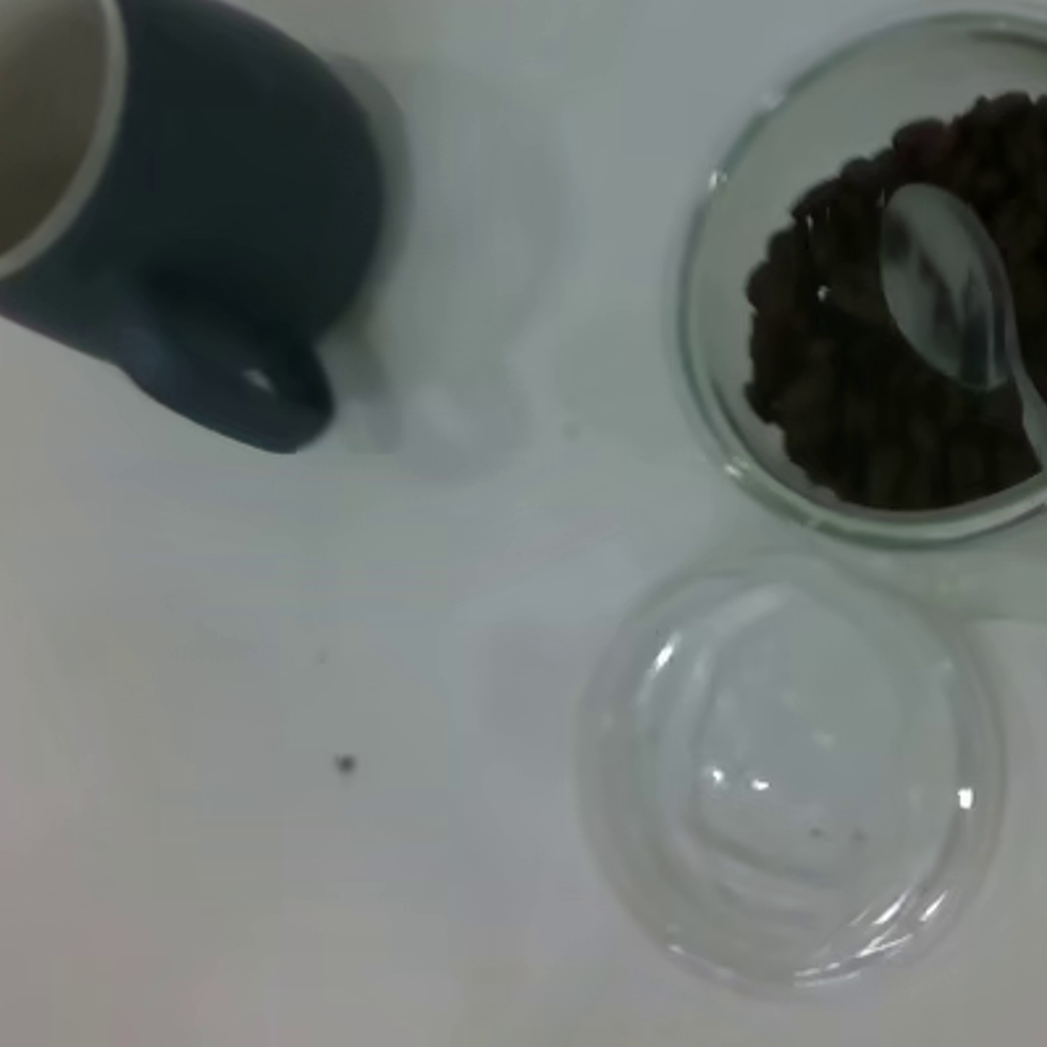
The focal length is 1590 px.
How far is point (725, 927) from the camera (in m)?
0.329
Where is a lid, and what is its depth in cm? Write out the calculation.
Location: (793, 759)
Endpoints: (792, 552), (792, 987)
Apparent size = 987 - 552 = 435 px
True size ≈ 8.7 cm
Depth = focal length * true size / apparent size = 1590 * 8.7 / 435 = 31.8 cm
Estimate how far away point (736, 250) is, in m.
0.282
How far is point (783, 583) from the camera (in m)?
0.338
